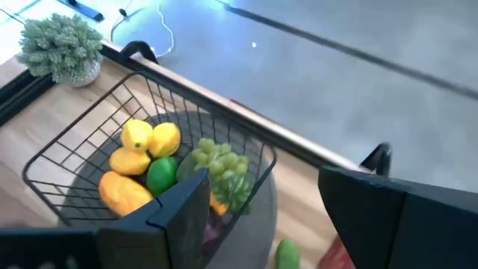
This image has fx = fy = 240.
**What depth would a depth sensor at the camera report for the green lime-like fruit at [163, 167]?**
39.7 centimetres.

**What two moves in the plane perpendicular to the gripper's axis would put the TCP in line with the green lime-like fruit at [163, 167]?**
Left by 14.4 centimetres, down by 13.4 centimetres.

